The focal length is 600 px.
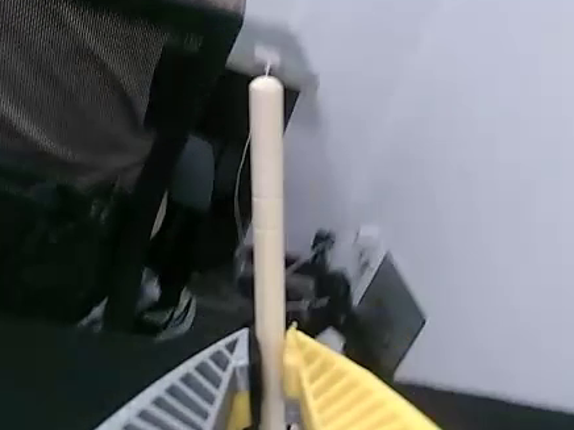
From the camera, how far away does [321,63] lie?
1696 mm

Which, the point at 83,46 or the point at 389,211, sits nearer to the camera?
the point at 83,46

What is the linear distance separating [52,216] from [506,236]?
81.9 cm

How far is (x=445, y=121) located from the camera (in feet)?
4.55

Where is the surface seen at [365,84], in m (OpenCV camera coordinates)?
(0.218, -0.362, 1.676)

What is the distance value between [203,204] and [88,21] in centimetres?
38.3

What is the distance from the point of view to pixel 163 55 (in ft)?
2.06

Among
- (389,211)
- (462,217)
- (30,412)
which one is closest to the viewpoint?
(30,412)

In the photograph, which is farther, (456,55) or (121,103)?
(456,55)

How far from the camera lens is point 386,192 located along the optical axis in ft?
5.18

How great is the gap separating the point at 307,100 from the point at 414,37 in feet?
1.12

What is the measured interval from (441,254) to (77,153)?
86.8 centimetres

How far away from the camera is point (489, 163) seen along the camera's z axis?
1.22 meters

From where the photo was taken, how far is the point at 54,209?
693mm

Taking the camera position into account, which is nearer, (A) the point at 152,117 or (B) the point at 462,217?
(A) the point at 152,117

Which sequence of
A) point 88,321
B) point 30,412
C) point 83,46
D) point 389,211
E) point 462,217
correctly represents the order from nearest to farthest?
point 30,412
point 83,46
point 88,321
point 462,217
point 389,211

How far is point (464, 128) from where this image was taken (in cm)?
131.9

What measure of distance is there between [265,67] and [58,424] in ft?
3.83

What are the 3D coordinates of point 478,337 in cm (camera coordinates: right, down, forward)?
(37.3, 23.8, 115.4)

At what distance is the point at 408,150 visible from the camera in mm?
1508

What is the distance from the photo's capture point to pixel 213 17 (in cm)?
60.1

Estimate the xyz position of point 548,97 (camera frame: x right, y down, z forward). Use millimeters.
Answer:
(478, -214, 1101)

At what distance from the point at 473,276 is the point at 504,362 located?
0.19 meters
